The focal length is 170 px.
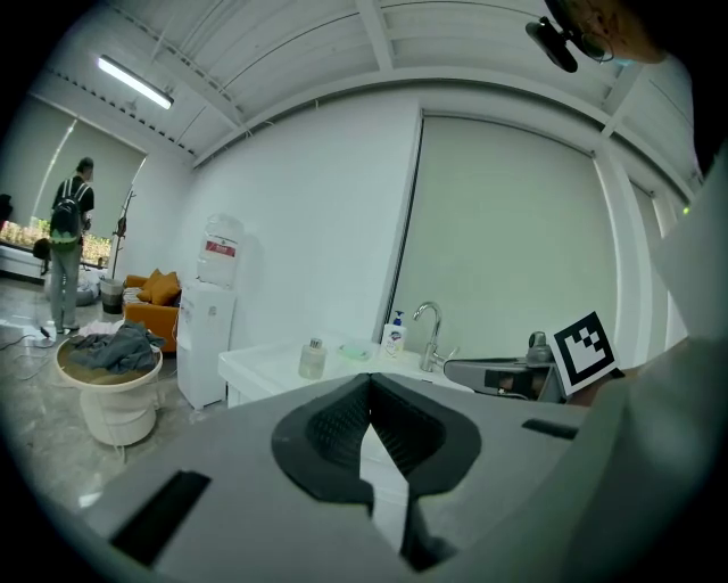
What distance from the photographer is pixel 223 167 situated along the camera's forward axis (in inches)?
63.41

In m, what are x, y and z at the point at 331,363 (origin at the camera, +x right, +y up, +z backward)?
(-0.116, -0.250, -0.555)

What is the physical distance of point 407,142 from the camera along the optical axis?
835mm

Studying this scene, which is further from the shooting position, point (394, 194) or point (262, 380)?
point (394, 194)

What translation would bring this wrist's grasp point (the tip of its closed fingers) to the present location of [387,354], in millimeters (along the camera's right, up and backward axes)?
(76, -196, -533)

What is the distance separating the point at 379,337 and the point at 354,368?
0.901 feet

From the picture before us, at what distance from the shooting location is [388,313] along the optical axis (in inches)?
35.22

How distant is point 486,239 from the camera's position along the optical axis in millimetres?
803

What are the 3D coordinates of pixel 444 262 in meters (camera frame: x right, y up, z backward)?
(0.415, 0.150, -0.857)

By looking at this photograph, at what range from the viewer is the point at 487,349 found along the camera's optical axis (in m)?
0.735

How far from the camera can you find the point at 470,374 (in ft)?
0.526

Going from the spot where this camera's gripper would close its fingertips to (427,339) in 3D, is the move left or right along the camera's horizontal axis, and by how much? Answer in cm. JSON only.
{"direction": "right", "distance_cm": 30.3}

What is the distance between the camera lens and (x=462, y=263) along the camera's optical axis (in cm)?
82.7

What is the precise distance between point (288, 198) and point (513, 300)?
4.910 ft

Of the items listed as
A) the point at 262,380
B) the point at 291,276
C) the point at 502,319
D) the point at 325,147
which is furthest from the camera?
the point at 325,147

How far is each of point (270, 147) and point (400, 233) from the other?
5.424 ft

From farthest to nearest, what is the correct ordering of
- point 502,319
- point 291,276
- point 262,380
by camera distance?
point 291,276
point 502,319
point 262,380

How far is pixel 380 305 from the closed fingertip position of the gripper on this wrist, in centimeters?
67.0

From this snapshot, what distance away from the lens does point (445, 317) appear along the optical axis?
2.686 feet

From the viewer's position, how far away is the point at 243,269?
1078 millimetres

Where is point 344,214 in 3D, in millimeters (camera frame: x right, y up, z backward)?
(-117, 413, -883)

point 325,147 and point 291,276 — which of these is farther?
point 325,147

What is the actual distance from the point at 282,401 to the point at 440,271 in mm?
908

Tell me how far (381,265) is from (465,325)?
1.695 feet

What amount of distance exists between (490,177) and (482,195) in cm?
17.5

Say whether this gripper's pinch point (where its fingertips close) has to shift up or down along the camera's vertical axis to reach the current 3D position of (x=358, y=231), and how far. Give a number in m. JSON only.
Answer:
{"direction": "up", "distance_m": 0.352}

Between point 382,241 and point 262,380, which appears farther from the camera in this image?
point 382,241
